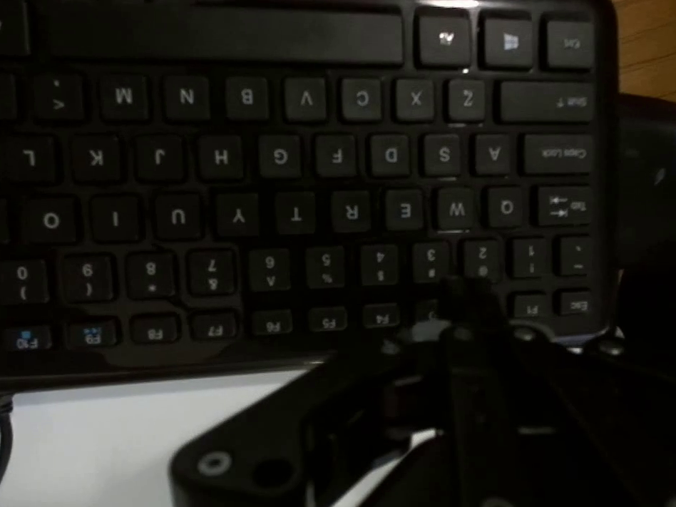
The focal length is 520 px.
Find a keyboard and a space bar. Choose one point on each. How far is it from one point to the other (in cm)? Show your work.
Keyboard: at (213, 175), depth ≈ 17.1 cm
Space bar: at (147, 31), depth ≈ 16.4 cm
Offset across the image ≈ 4.8 cm
Depth offset = 17.1 - 16.4 = 0.7 cm
Straight-line distance = sqrt(offset across the image^2 + depth offset^2) = sqrt(4.8^2 + 0.7^2) = 4.9 cm
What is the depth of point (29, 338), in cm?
16.5
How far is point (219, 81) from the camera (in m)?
0.169
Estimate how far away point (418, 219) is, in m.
0.184
